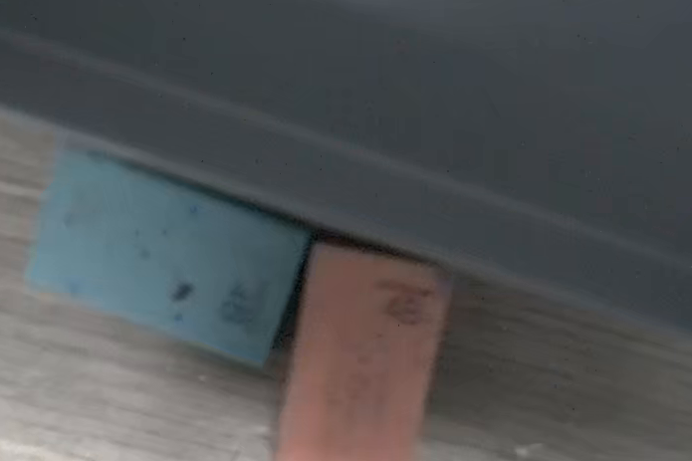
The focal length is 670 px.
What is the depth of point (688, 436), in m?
0.13
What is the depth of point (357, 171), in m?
0.12
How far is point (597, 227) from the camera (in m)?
0.12
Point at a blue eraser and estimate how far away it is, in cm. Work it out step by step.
Location: (156, 250)
Opposite edges: (41, 212), (289, 298)
Apparent size = √((289 − 41)² + (298 − 212)²) = 262 px
True size ≈ 4.3 cm
Distance = focal length × true size / apparent size = 670 × 4.3 / 262 = 11.0 cm
